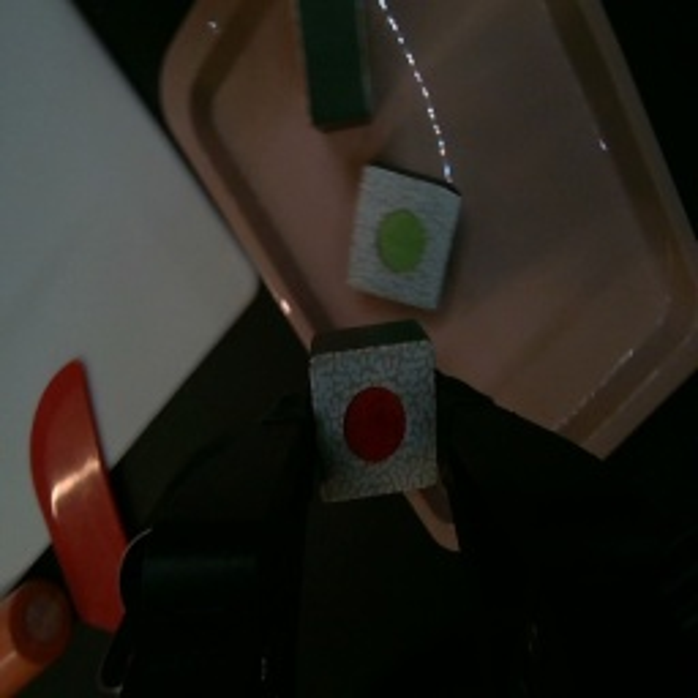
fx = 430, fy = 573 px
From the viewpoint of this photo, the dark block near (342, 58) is 15.5cm away.
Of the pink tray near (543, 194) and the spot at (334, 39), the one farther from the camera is the pink tray near (543, 194).
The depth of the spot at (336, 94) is 15.6cm.
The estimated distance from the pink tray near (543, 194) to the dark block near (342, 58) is 9.7cm.
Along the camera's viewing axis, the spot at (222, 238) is 19.3cm out.
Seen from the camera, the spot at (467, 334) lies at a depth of 20.0cm.
